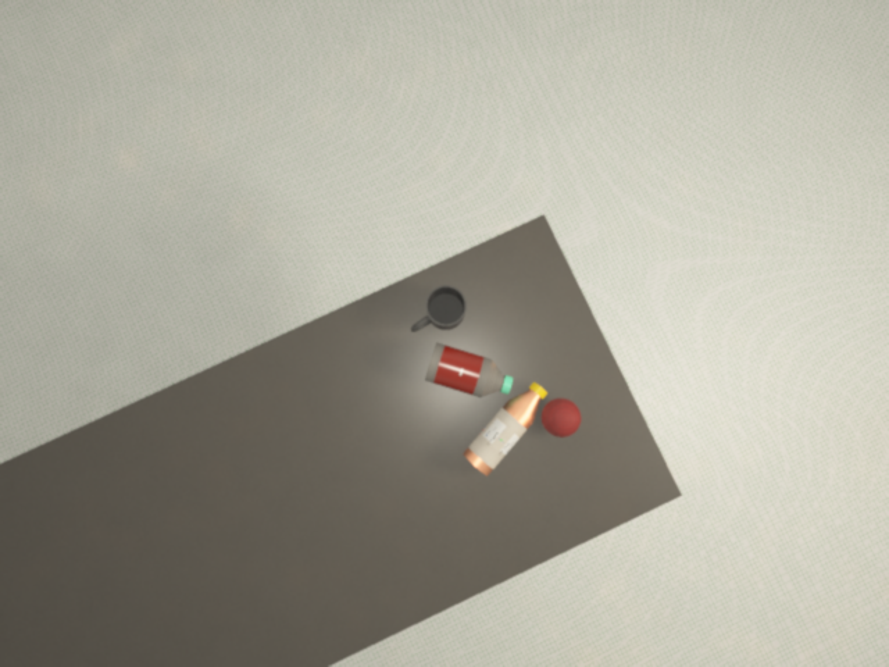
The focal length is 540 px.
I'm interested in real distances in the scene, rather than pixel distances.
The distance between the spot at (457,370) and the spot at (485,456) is 14.8 cm.
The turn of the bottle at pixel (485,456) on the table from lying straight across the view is 49 degrees.
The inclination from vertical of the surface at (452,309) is 89 degrees.
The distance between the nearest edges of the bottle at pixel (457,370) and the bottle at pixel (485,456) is 1.0 cm.
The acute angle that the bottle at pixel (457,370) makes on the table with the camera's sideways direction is 17 degrees.
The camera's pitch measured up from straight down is 5 degrees.
